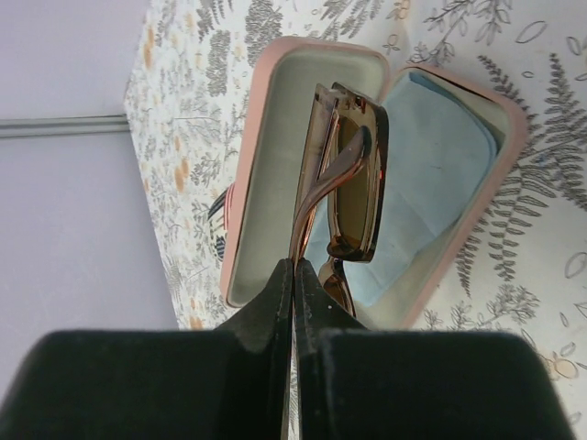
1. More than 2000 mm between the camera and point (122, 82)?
No
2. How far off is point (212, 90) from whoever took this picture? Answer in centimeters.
It's roughly 38.1 cm from the lens.
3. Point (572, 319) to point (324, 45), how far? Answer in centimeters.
Roughly 15.2 cm in a straight line.
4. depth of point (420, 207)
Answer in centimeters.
The camera is 19.4 cm from point (420, 207).
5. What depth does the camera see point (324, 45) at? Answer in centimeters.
Roughly 14.9 cm.
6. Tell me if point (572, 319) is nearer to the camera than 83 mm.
No
